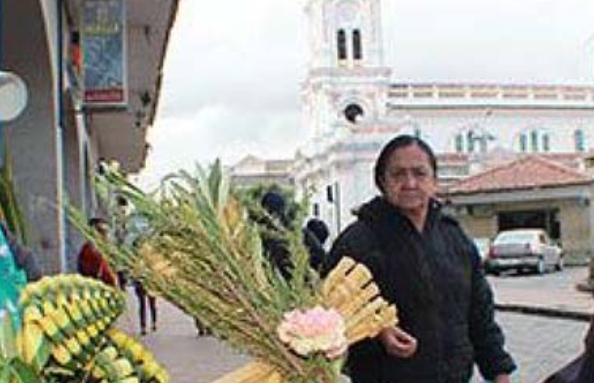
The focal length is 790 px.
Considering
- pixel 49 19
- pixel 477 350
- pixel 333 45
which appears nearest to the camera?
pixel 477 350

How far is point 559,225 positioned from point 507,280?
48.7 ft

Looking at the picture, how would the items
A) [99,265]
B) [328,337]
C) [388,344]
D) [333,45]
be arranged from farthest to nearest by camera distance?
1. [333,45]
2. [99,265]
3. [388,344]
4. [328,337]

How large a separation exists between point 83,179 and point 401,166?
30.2ft

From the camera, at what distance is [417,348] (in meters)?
2.97

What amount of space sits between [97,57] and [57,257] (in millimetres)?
2194

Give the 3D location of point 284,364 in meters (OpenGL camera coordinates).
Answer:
(-0.02, -0.32, -1.45)

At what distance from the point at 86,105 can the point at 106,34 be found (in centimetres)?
80

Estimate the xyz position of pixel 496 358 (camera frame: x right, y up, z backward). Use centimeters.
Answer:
(85, -71, -334)

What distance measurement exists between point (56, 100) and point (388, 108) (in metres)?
66.4

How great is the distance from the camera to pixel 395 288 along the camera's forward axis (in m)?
3.05

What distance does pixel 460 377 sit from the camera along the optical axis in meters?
3.10

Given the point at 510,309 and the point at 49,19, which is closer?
the point at 49,19

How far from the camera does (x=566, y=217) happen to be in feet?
126

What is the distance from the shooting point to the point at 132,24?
10.9 meters

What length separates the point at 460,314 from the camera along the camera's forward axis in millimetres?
3139

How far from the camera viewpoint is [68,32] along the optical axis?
9.90 m

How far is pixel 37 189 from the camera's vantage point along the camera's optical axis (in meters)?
7.60

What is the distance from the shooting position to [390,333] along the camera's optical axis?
2.81m

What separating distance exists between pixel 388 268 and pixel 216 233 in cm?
170

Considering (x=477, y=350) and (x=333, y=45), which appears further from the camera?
(x=333, y=45)

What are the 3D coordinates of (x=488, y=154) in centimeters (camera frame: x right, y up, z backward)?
(1520, 289, -6362)

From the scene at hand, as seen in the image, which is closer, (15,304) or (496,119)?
(15,304)
